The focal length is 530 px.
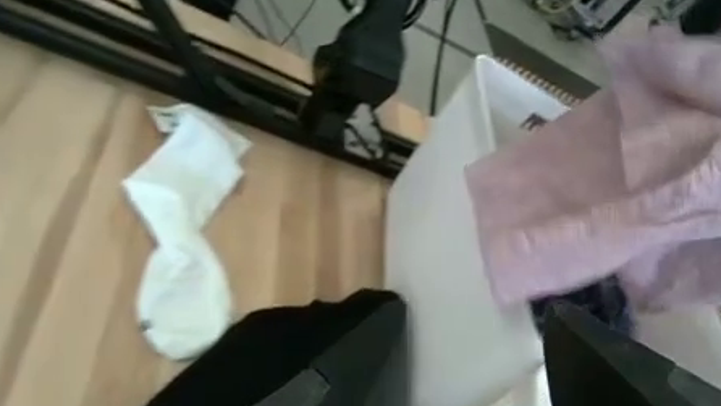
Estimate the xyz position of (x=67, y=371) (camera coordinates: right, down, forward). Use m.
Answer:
(-0.214, 0.124, 0.404)

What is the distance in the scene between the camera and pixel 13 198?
0.467 metres

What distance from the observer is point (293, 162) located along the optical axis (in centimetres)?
65.7

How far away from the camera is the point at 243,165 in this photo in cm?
61.4

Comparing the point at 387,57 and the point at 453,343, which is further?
the point at 387,57

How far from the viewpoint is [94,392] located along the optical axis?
1.323ft

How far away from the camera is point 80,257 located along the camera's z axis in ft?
1.514

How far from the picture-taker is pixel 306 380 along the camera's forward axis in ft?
0.232

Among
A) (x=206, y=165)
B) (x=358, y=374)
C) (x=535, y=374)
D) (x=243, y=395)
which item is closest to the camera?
(x=358, y=374)

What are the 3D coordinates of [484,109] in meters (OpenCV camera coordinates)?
(0.123, -0.092, 0.511)

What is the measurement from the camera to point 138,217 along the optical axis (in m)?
0.510

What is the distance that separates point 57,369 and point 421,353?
0.928 ft

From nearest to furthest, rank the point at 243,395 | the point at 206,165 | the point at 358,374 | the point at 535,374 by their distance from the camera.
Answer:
the point at 358,374, the point at 535,374, the point at 243,395, the point at 206,165

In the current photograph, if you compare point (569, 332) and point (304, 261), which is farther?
point (304, 261)

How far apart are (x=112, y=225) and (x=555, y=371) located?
1.563 ft

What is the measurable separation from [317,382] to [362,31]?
559 millimetres

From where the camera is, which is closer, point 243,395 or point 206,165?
point 243,395

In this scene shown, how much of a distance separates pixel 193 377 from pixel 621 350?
400mm

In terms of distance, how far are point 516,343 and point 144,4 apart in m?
0.466

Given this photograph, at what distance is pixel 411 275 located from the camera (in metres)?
0.537

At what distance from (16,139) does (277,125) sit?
0.258 metres

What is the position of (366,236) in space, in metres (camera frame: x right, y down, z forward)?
(0.009, 0.042, 0.640)

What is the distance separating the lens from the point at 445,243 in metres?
0.491
